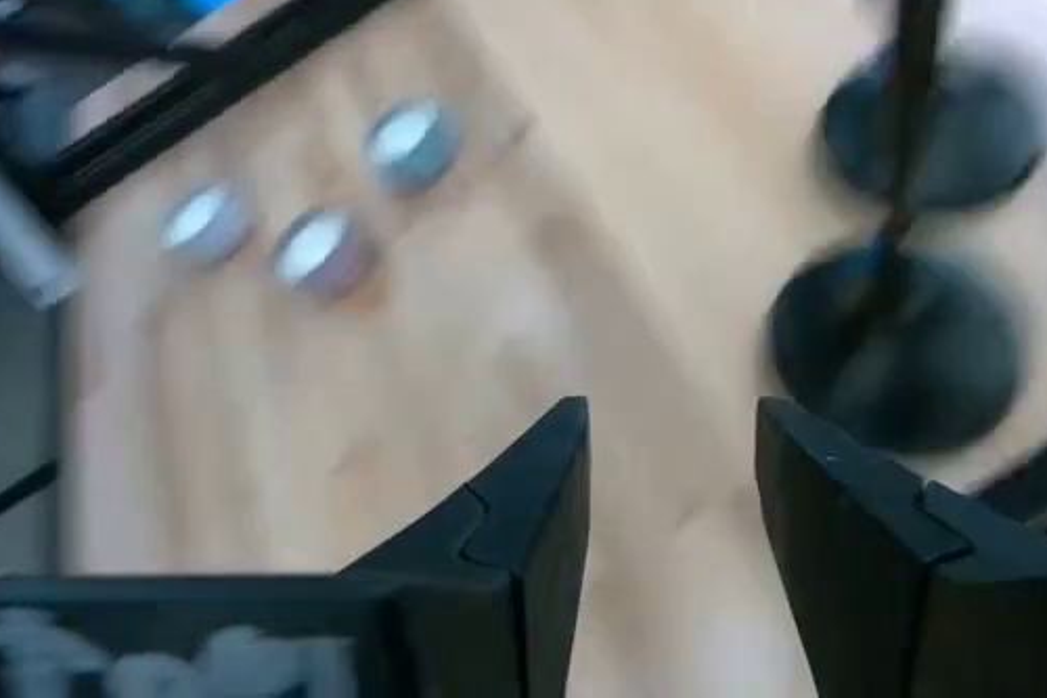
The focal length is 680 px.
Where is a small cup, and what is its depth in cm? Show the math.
Location: (325, 250)
Opposite edges: (291, 286), (355, 222)
Apparent size = sqrt((355 - 291)^2 + (286 - 222)^2) = 91 px
True size ≈ 6.1 cm
Distance from the camera = focal length * true size / apparent size = 680 * 6.1 / 91 = 45.6 cm
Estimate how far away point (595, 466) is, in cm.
36.4
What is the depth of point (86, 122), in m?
0.686
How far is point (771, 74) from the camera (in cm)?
45.3
